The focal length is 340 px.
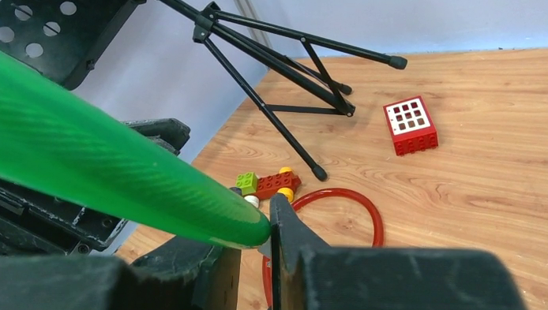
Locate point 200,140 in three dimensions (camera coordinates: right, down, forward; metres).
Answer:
(-0.185, -0.036, 0.857)

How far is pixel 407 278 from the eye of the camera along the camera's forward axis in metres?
0.033

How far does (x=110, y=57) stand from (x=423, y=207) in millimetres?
626

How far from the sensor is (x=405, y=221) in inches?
18.17

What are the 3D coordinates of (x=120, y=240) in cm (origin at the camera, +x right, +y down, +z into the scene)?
(-32.9, 18.3, 71.8)

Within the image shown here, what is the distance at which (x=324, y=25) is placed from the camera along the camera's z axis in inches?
32.14

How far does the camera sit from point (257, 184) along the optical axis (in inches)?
23.06

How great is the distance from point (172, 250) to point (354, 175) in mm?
495

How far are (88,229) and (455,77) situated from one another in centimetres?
63.4

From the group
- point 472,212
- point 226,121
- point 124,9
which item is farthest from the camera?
point 226,121

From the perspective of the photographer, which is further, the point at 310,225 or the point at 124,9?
the point at 124,9

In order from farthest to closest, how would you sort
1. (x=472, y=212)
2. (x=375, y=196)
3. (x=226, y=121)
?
(x=226, y=121)
(x=375, y=196)
(x=472, y=212)

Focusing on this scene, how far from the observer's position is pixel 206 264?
0.071 metres

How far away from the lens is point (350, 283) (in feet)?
0.106

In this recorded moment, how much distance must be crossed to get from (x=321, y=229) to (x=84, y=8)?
505mm

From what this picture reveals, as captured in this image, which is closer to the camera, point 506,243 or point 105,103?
point 506,243

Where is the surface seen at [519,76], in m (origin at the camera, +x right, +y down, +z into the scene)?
(0.404, -0.128, 0.556)

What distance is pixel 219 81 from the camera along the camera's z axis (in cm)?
87.0

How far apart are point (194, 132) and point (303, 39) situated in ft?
1.384

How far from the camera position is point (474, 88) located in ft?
1.897

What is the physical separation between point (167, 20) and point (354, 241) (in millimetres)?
606

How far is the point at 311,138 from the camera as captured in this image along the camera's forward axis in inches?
25.96

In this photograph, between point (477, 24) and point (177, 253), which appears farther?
point (477, 24)
